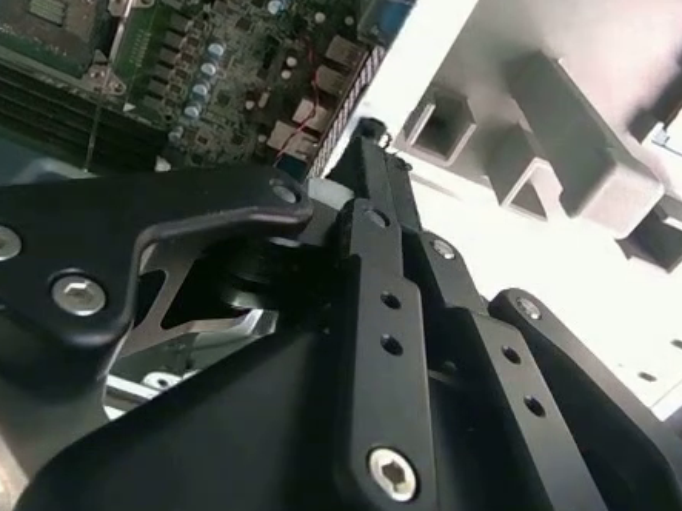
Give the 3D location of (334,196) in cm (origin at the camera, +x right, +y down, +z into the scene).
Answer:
(-0.1, -1.3, 13.3)

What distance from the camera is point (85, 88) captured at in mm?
344

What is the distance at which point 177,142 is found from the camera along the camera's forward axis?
1.180 ft

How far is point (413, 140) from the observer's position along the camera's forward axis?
33.6cm

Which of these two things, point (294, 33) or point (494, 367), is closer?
point (494, 367)

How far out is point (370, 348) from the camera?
0.081m

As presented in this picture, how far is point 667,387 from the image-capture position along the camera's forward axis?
511mm

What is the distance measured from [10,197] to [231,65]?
27.7cm

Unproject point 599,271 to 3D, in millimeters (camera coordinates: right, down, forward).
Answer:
(185, 11, 441)

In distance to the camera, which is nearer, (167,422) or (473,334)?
(167,422)

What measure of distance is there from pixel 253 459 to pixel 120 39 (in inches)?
12.38

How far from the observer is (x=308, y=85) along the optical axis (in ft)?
1.095

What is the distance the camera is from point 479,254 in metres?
0.435

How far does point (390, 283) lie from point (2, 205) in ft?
0.185

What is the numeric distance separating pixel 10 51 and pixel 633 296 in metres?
0.446

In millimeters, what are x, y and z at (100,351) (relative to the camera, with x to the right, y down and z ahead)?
(-27, 11, 68)

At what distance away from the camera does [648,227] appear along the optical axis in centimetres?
40.4

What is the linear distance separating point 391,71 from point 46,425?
0.146 metres

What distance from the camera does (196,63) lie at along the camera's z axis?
0.335m

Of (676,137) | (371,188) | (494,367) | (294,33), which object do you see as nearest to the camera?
(494,367)

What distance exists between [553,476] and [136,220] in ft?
0.209

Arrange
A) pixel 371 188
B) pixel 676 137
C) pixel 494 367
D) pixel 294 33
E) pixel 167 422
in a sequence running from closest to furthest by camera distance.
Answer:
pixel 167 422, pixel 494 367, pixel 371 188, pixel 294 33, pixel 676 137

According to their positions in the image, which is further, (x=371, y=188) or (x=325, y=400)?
(x=371, y=188)
